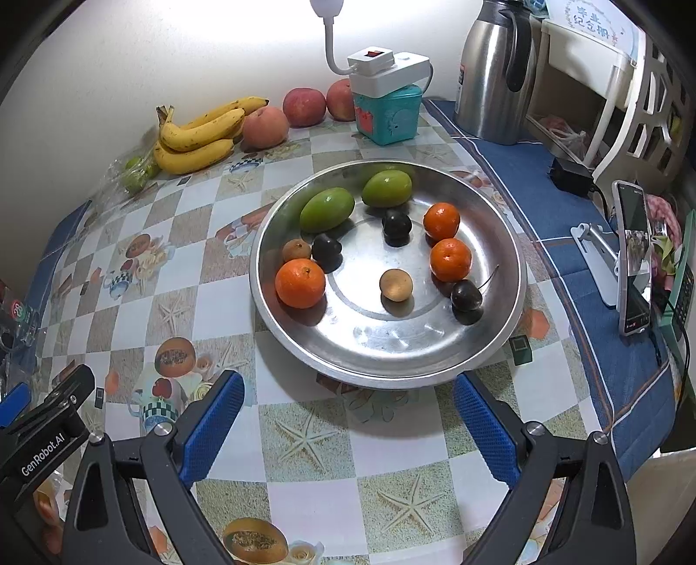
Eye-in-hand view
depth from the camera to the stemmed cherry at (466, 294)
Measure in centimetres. about 19.3 centimetres
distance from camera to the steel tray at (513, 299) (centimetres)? about 17.5 centimetres
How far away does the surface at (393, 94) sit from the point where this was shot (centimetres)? about 25.5 centimetres
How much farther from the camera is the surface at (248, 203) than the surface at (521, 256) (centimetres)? about 9.9 centimetres
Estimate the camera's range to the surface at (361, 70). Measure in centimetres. about 21.9 centimetres
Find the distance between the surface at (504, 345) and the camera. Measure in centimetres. about 18.8 centimetres
